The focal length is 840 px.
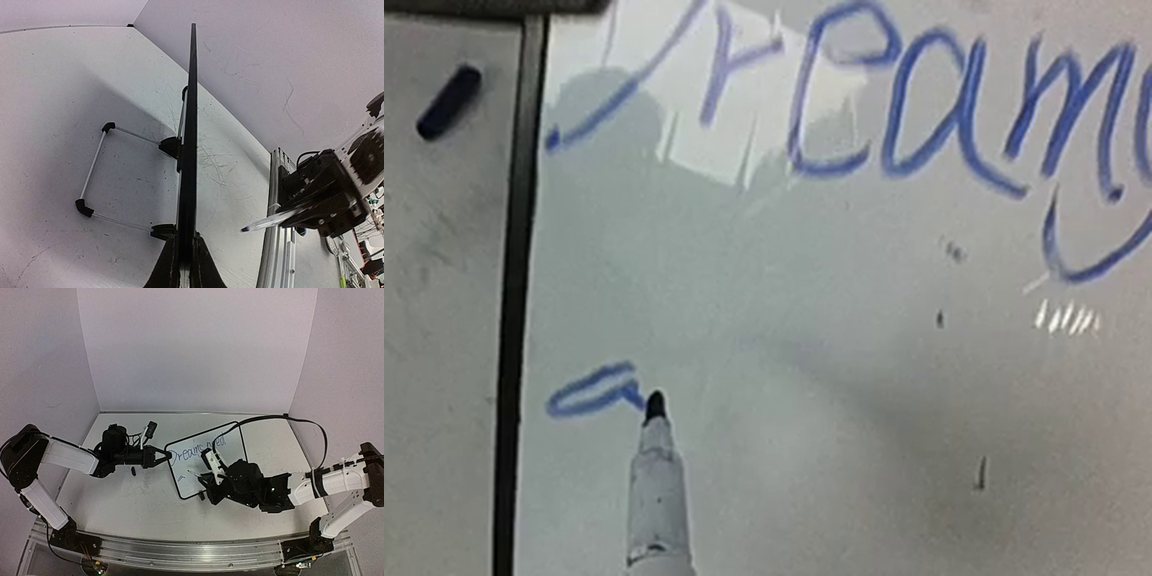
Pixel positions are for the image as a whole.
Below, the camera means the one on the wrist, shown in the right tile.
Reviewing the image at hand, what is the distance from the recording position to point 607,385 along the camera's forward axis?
7.08 inches

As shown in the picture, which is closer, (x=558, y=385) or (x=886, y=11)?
(x=886, y=11)

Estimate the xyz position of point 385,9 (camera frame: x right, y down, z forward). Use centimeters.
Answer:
(-7.5, -5.6, 14.9)

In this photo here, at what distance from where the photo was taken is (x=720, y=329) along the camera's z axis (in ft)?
0.564

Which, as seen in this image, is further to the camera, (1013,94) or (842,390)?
(842,390)

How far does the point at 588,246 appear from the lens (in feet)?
0.564

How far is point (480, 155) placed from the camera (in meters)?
0.352

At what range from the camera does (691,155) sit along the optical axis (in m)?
0.163

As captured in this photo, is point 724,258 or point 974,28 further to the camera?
point 724,258

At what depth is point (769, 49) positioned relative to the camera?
155 mm

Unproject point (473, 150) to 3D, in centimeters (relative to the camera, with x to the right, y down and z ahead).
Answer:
(-12.9, -6.1, 35.3)

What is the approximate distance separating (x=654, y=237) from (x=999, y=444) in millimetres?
82

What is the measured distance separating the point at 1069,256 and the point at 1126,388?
3.0cm

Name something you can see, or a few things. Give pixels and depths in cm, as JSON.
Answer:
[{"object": "white marker", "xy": [658, 545], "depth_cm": 10.9}, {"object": "black marker cap", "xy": [451, 103], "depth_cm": 36.1}]

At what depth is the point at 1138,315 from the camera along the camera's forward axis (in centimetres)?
15.5

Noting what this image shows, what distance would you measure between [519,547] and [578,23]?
126 millimetres

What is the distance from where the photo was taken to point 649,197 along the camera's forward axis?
0.167 m

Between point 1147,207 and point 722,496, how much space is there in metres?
0.107
